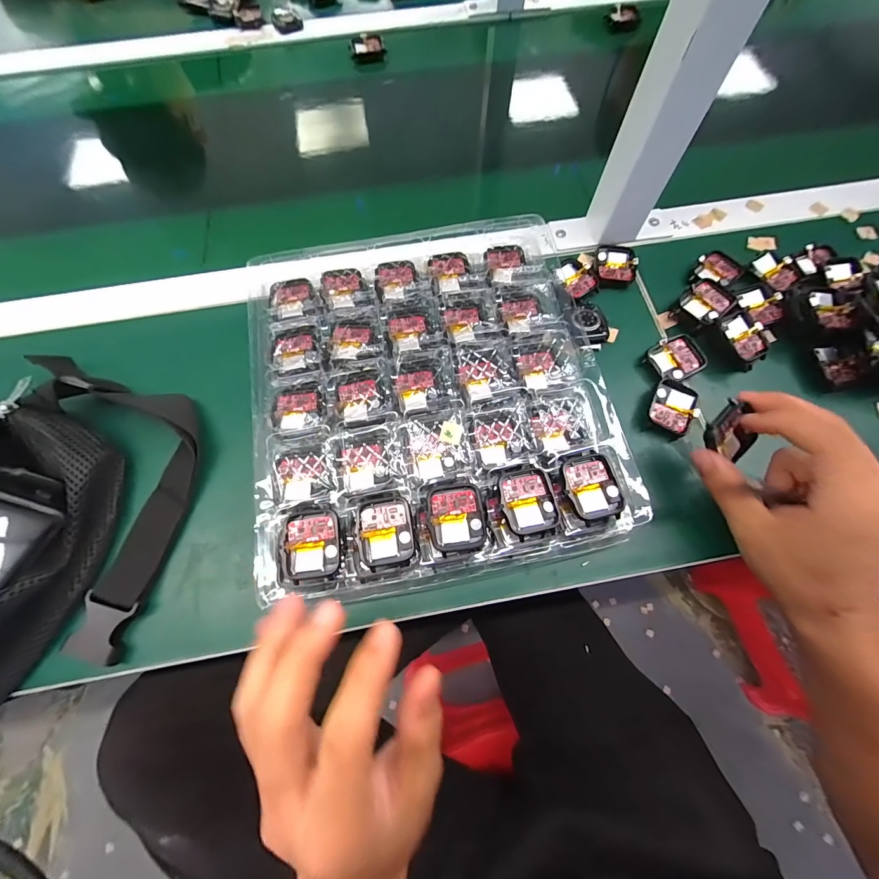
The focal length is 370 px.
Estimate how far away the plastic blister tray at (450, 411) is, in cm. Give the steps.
Edge pixels: (254, 493), (649, 493)
Physical span ≈ 32.2 cm
Apparent span = 649 - 254 = 395 px
Distance from the camera = focal length · physical span / apparent span = 370 · 32.2 / 395 = 30.2 cm
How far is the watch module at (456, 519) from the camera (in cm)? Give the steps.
Edge pixels: (456, 486), (456, 552)
Physical span ≈ 4.5 cm
Apparent span = 552 - 486 = 66 px
Distance from the camera = focal length · physical span / apparent span = 370 · 4.5 / 66 = 25.2 cm
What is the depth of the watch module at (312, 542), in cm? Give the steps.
Edge pixels: (312, 513), (312, 579)
Physical span ≈ 4.4 cm
Apparent span = 579 - 513 = 66 px
Distance from the camera = focal length · physical span / apparent span = 370 · 4.4 / 66 = 24.7 cm
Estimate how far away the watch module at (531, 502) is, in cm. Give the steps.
Edge pixels: (517, 471), (536, 534)
Physical span ≈ 4.6 cm
Apparent span = √((536 - 517)² + (534 - 471)²) = 66 px
Distance from the camera = focal length · physical span / apparent span = 370 · 4.6 / 66 = 25.8 cm
